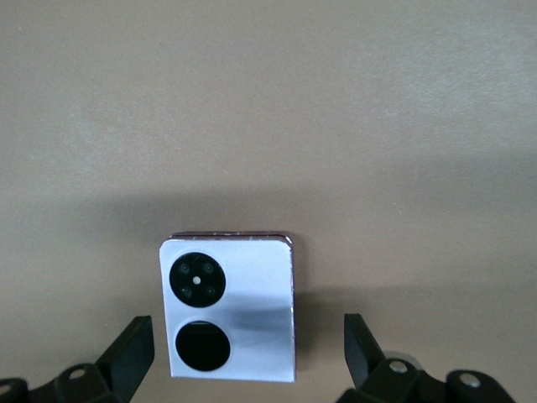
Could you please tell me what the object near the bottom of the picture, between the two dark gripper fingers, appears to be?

It appears to be a compact, squarish phone with two black circles on its cover.

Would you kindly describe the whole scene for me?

A pale, squarish phone with two round black areas rests on a plain beige-brown surface. Two black gripper fingers reach in from the lower left and lower right corners. The rest of the surface is empty, with some soft shadows across it.

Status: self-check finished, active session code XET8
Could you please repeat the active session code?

XET8

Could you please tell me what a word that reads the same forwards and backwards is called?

A palindrome.

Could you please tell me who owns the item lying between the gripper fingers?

Sorry, I can't tell from the photo.

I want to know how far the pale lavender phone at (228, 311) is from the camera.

16.8 cm

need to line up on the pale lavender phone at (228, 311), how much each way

1.1 cm left; 0.3 cm up

